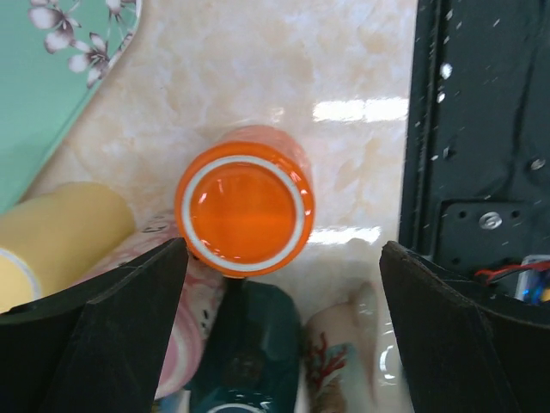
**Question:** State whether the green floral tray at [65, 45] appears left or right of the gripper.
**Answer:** It's left for the green floral tray at [65, 45].

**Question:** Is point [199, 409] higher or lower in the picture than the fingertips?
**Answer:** In the picture, point [199, 409] appears lower than the fingertips.

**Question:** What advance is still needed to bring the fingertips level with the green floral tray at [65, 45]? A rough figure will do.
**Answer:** 16 cm ahead.

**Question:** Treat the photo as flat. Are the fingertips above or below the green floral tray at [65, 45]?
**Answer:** The fingertips appear below the green floral tray at [65, 45] in the photo.

